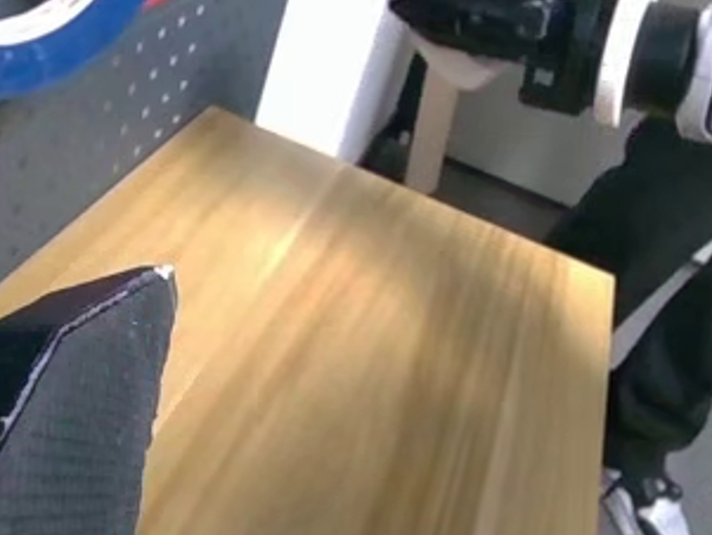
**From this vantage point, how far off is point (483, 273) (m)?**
0.539 m

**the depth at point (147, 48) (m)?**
0.464 m

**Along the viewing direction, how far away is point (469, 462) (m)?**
0.411 m

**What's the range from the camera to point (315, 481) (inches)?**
14.9 in

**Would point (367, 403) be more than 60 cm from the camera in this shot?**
no

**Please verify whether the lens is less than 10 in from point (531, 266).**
no

